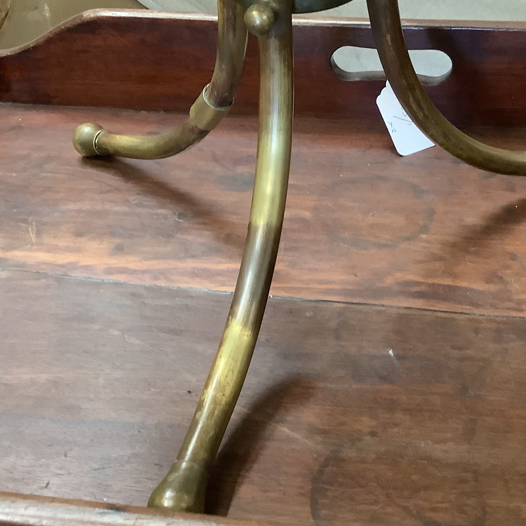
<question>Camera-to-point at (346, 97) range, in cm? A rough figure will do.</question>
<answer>72</answer>
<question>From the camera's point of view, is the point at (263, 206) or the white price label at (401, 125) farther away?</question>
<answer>white price label at (401, 125)</answer>
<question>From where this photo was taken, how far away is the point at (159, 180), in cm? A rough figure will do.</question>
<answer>69</answer>
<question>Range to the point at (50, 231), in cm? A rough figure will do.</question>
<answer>66</answer>
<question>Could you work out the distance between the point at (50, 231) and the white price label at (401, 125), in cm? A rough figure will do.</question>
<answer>25</answer>
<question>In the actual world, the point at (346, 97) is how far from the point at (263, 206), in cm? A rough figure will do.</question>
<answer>17</answer>
